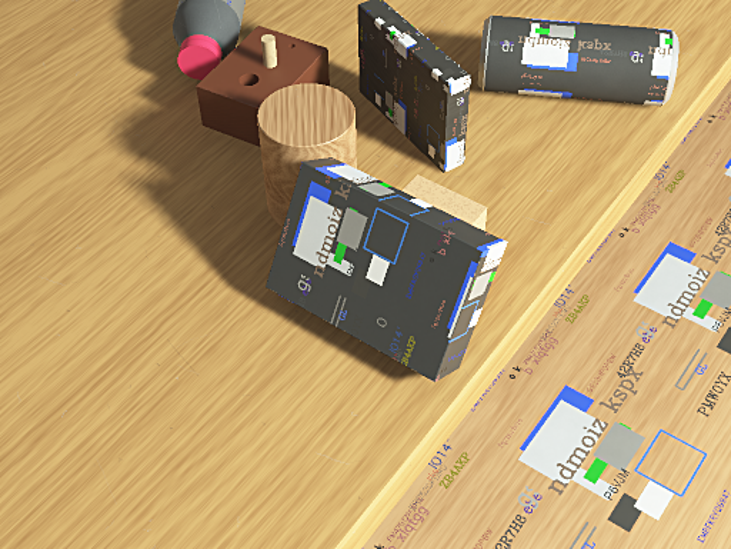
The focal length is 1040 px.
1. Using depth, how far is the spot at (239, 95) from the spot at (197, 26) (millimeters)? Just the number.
79
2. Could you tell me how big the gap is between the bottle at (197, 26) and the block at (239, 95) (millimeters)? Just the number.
9
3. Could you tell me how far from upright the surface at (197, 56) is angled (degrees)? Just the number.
0
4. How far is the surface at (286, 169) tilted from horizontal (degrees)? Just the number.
90
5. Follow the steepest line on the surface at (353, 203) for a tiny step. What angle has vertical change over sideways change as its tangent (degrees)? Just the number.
58
